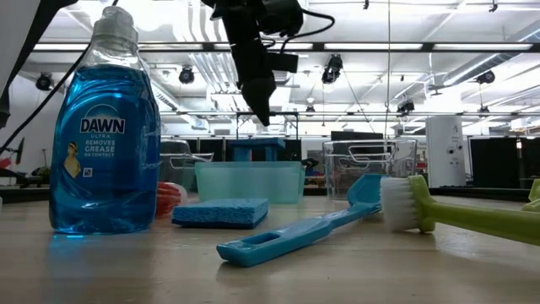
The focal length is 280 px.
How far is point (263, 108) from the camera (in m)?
0.508
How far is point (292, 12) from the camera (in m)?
0.468
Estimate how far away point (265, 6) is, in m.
0.455
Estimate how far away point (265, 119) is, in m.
0.522
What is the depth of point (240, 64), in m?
0.475
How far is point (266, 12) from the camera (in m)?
0.459
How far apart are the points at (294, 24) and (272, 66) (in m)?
0.085
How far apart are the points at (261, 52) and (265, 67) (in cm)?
2.6
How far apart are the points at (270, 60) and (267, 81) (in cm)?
7.4
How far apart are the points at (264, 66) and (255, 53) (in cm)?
2.6
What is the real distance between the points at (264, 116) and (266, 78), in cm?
10.9
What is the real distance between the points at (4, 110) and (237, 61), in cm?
35.5
